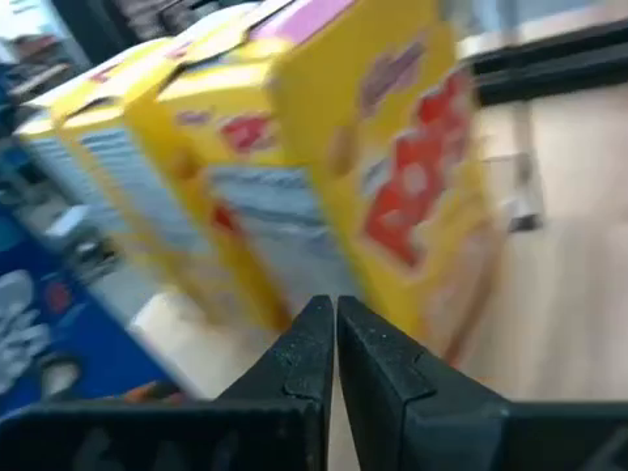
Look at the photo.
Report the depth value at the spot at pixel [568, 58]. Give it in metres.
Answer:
Approximately 0.340 m
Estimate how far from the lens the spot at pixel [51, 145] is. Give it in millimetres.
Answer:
Approximately 160 mm
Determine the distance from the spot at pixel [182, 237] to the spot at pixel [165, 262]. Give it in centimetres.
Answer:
Approximately 3.6 cm
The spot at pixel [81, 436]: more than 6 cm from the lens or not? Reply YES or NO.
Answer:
NO
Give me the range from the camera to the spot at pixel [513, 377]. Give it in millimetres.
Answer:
Approximately 185 mm
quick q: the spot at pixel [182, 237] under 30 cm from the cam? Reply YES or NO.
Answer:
YES
